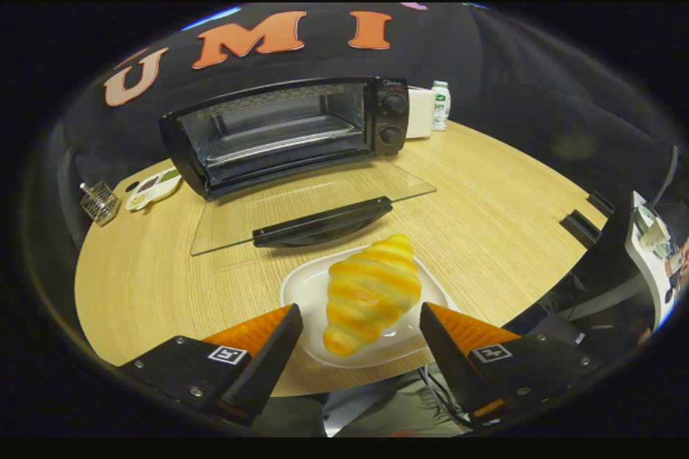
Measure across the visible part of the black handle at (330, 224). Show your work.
Real span ≈ 15.1 cm
Edges: (255, 245), (393, 208)
Span in pixels = √((393 - 255)² + (245 - 208)²) = 143 px
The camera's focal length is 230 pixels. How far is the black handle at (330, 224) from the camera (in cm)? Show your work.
Depth = focal length × real span / span in pixels = 230 × 15.1 / 143 = 24.3 cm
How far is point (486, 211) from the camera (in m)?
0.301
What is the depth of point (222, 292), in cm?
21.7
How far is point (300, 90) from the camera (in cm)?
27.4
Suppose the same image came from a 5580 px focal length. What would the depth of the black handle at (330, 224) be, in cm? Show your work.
Depth = focal length × real span / span in pixels = 5580 × 15.1 / 143 = 589.2 cm
